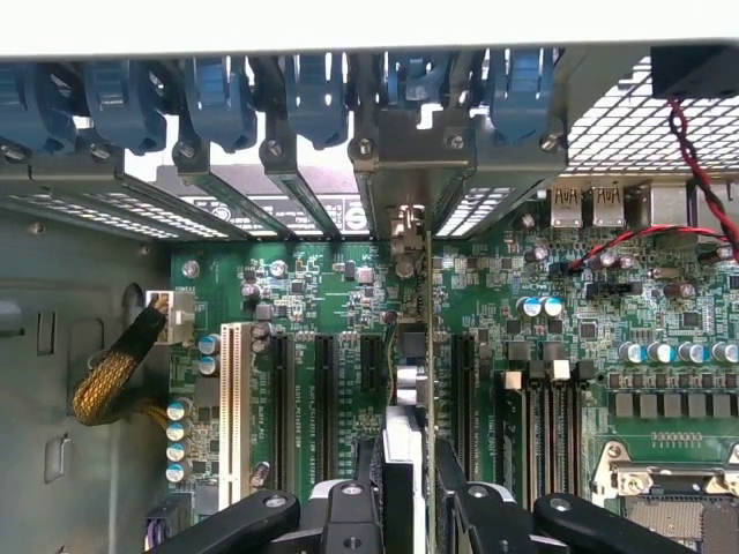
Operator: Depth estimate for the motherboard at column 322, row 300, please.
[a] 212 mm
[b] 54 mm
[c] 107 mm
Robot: a
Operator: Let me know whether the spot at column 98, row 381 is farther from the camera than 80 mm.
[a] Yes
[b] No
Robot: a
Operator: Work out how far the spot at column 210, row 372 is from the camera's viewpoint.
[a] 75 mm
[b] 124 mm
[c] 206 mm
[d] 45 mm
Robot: c
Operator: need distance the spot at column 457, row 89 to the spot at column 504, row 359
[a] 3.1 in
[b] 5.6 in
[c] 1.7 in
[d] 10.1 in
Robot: b
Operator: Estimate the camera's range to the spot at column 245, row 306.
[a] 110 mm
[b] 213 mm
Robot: b
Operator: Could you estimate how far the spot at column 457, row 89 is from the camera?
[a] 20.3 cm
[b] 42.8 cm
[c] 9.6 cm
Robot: c
